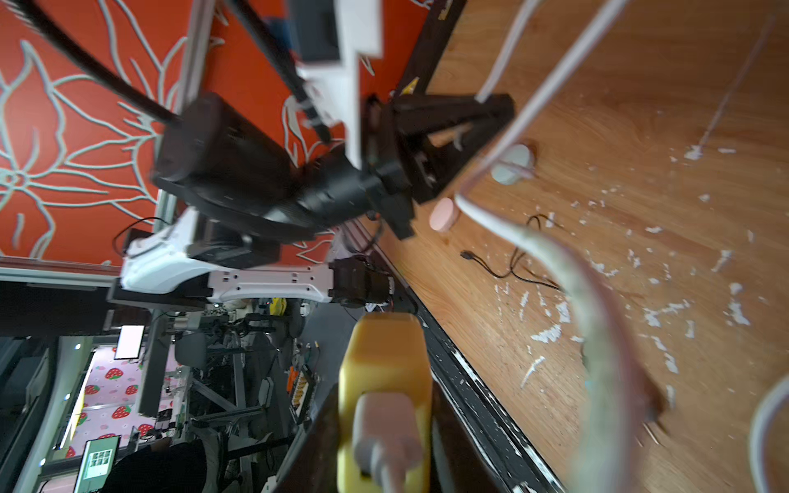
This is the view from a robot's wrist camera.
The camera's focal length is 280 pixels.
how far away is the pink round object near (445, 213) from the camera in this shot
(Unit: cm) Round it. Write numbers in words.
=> forty-nine centimetres
